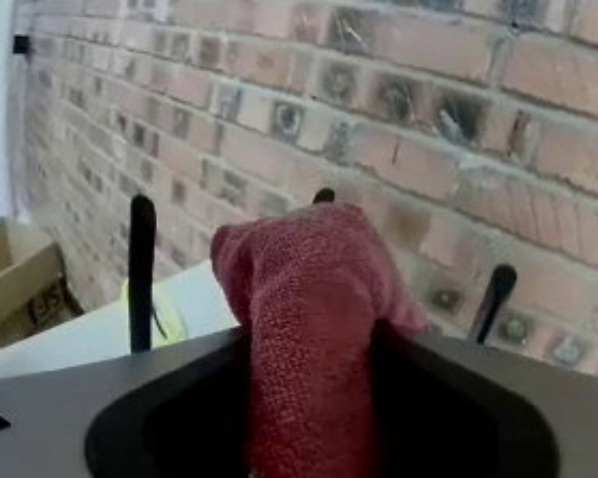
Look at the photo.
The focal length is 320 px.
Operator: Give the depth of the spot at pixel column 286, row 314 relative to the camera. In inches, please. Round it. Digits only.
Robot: 4
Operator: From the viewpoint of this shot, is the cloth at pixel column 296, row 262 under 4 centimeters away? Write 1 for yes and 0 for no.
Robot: 0
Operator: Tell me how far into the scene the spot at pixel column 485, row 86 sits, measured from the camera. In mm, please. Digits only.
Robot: 247
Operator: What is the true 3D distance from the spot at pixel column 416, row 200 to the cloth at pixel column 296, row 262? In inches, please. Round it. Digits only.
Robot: 10
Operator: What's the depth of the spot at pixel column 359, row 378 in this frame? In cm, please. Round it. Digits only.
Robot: 9
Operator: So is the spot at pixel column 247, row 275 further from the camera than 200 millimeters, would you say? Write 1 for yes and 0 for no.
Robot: 0
